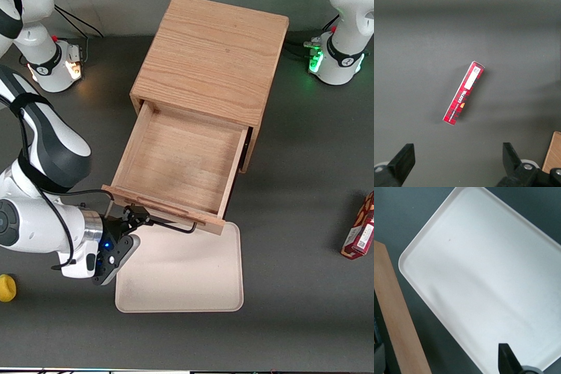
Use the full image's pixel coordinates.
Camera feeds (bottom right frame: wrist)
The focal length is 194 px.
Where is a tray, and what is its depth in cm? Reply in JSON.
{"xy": [504, 275], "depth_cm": 38.1}
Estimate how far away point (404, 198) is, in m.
0.491
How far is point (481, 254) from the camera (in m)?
0.402
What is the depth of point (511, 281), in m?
0.375
